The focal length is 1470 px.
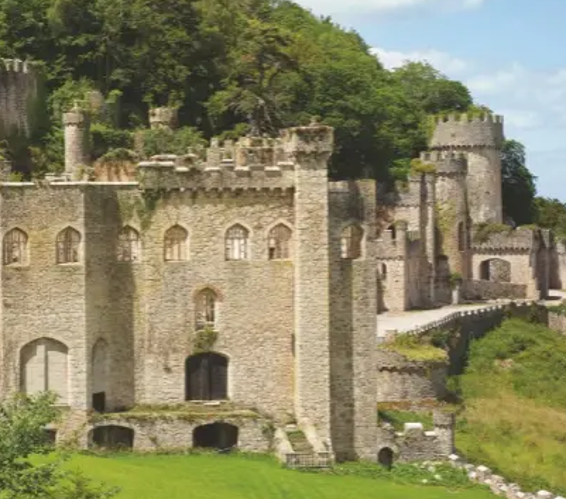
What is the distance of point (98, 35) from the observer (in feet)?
222

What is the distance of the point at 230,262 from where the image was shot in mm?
44310

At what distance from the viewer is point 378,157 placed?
78.9 meters

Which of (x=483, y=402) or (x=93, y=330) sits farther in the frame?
(x=483, y=402)

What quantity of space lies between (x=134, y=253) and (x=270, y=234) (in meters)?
4.11

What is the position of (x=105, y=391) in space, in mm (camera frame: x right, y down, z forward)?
(-5309, 4235, 44011)

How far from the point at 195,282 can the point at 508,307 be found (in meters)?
32.7

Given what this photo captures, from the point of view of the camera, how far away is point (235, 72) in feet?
236

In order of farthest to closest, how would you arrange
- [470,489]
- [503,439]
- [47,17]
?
[47,17] > [503,439] > [470,489]

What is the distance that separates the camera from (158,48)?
227 ft

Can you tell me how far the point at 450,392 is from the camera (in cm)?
5774

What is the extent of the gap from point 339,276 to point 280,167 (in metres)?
3.76

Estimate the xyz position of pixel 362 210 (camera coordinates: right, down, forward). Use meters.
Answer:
(2.36, -1.16, 44.07)

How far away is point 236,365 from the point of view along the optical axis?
44.5 m

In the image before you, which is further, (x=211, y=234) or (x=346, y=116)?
(x=346, y=116)

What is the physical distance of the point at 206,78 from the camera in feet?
233

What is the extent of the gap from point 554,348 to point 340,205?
27533 mm

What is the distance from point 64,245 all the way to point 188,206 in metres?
3.87

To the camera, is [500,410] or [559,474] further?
[500,410]

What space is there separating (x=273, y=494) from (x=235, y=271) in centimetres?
878

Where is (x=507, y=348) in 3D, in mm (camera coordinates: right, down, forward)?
(10183, 4514, 66971)

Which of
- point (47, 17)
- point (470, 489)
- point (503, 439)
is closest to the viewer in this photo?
point (470, 489)

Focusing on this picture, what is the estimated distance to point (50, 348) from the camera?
43241mm
